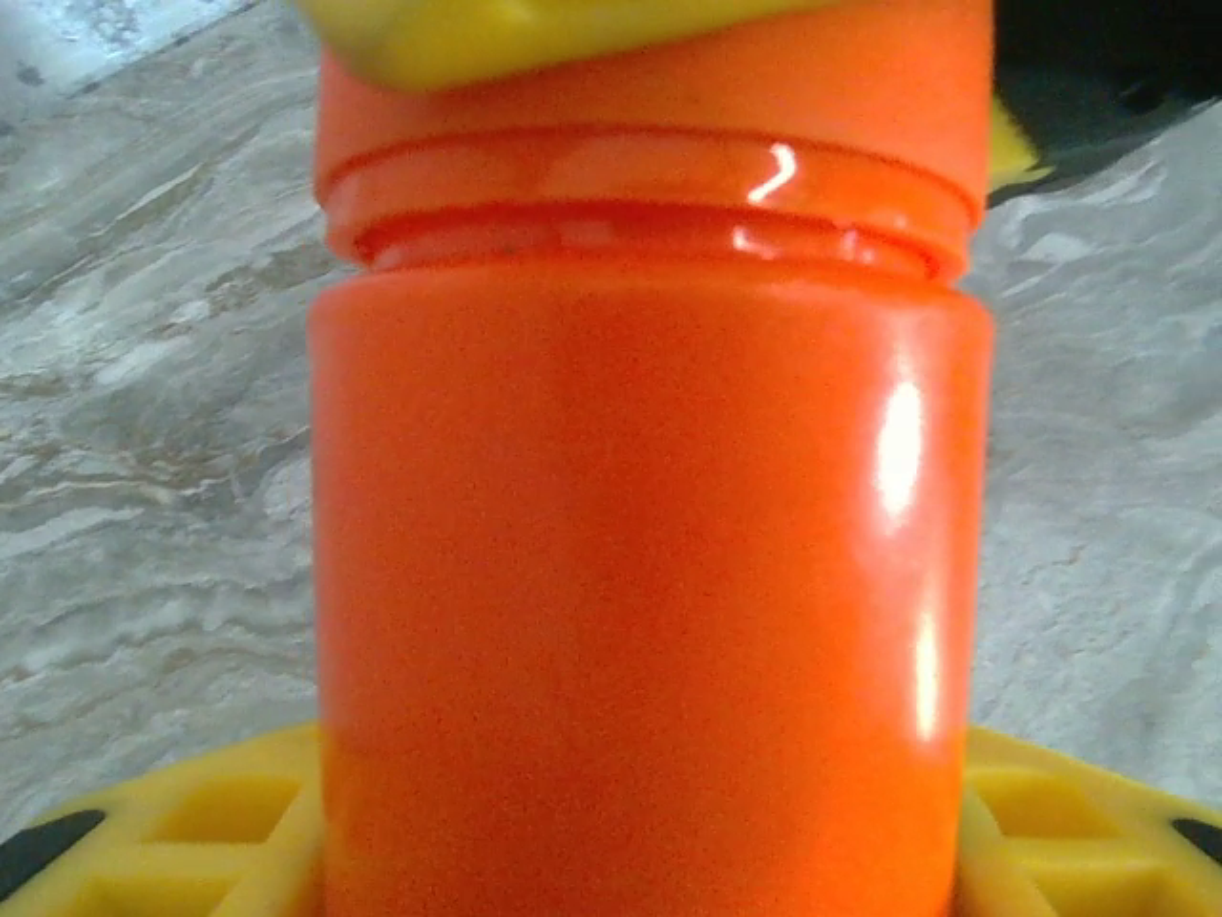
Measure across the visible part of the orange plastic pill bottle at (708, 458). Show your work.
True size ≈ 5.0 cm
Opposite edges: (314, 458), (984, 458)
Size in pixels = 984 − 314 = 670 px
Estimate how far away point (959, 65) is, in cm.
5.1
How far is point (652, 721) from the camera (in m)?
0.05
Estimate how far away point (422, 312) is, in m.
0.05
